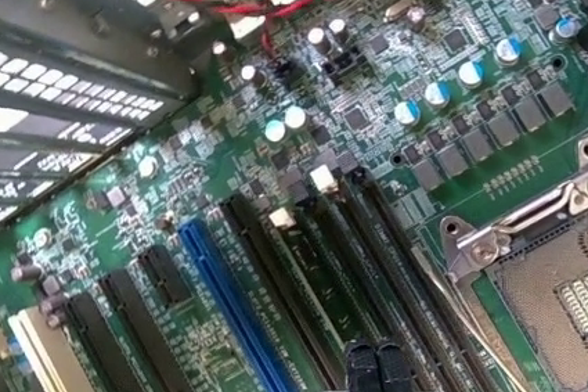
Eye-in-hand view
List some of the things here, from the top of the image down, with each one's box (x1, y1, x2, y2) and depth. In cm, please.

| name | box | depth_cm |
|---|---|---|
| cylindrical capacitor | [549, 15, 581, 44] | 18.3 |
| cylindrical capacitor | [328, 18, 349, 46] | 19.5 |
| cylindrical capacitor | [307, 28, 332, 55] | 19.6 |
| cylindrical capacitor | [495, 37, 522, 66] | 18.8 |
| cylindrical capacitor | [458, 61, 484, 89] | 19.0 |
| cylindrical capacitor | [425, 82, 451, 109] | 19.2 |
| cylindrical capacitor | [394, 100, 421, 127] | 19.5 |
| black expansion slot | [219, 194, 346, 389] | 20.6 |
| black RAM slot | [137, 245, 192, 306] | 21.3 |
| cylindrical capacitor | [11, 263, 43, 283] | 22.4 |

